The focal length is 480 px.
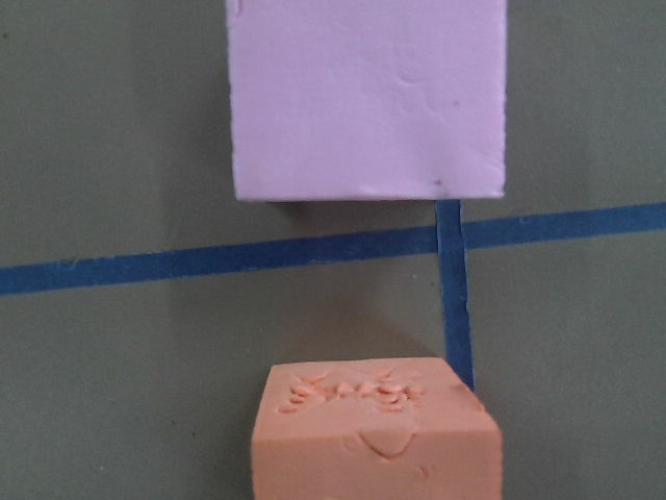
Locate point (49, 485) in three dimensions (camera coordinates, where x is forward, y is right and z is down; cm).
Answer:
(17.4, -10.3, 8.4)

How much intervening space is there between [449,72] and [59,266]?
0.462 ft

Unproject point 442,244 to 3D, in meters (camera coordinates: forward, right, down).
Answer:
(0.173, 0.039, -0.003)

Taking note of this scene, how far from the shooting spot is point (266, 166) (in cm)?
11.0

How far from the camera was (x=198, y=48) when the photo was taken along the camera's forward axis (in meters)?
0.162

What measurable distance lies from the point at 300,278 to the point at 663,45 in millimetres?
153

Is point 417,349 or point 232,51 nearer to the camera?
point 232,51

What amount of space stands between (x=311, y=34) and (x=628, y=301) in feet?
0.492

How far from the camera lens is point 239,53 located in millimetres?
107

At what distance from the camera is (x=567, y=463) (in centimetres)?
18.4

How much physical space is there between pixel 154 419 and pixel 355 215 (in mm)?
103

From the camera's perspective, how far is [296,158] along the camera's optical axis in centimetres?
11.0

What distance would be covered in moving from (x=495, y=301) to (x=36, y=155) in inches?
6.58

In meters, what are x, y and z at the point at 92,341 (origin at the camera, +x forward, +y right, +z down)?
(0.170, -0.085, 0.031)

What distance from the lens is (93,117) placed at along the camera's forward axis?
16.2 cm

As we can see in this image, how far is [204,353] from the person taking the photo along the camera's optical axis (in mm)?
172

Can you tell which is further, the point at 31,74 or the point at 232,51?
the point at 31,74

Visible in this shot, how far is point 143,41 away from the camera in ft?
0.526

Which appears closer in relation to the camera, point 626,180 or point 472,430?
point 472,430

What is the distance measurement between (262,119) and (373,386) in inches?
3.32

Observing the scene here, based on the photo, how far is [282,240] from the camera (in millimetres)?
170
